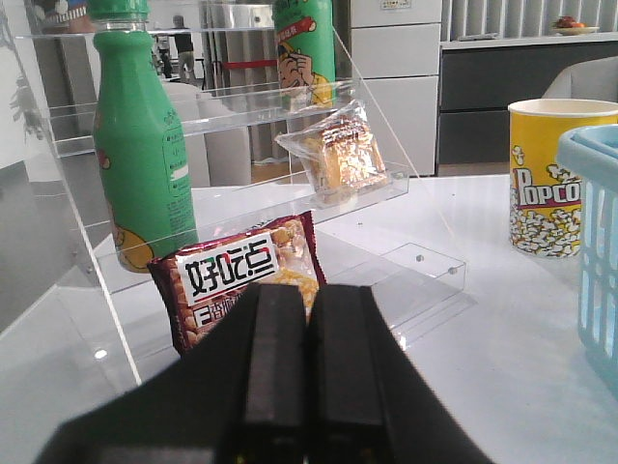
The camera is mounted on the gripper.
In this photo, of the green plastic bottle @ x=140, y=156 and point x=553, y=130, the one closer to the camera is the green plastic bottle @ x=140, y=156.
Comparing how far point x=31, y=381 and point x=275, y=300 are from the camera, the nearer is point x=275, y=300.
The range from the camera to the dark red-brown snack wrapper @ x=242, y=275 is 366 mm.
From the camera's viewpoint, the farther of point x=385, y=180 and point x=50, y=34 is point x=385, y=180.
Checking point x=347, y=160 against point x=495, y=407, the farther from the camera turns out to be point x=347, y=160.
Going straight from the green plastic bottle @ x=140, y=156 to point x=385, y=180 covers 272 mm.
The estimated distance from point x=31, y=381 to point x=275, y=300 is 413 mm.
